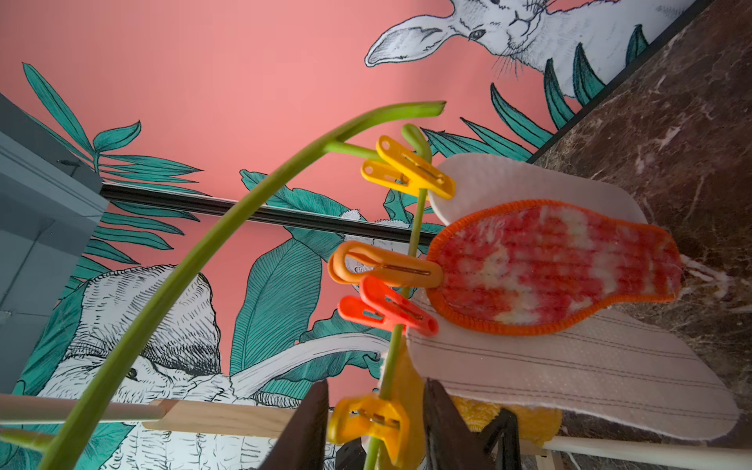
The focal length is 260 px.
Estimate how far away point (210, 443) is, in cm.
57.4
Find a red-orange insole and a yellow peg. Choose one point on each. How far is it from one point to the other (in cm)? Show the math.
Red-orange insole: pixel (557, 268), depth ~ 15.9 cm
Yellow peg: pixel (373, 421), depth ~ 11.2 cm
Offset in the image plane ~ 12.5 cm
Depth offset = 15.9 - 11.2 = 4.7 cm
Straight-line distance = sqrt(offset in the image plane**2 + depth offset**2) = sqrt(12.5**2 + 4.7**2) = 13.4 cm
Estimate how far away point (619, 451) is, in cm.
22.9
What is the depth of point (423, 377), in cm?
12.4
